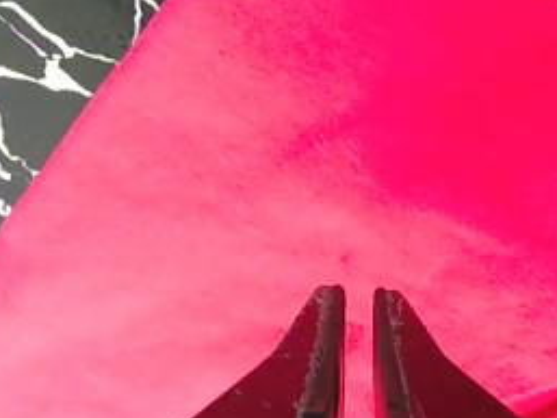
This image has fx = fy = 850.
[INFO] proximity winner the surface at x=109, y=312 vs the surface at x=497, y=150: the surface at x=497, y=150
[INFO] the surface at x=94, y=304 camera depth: 232 mm
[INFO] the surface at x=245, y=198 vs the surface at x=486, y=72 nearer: the surface at x=486, y=72
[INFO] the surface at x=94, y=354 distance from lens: 247 mm
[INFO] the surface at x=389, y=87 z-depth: 144 mm
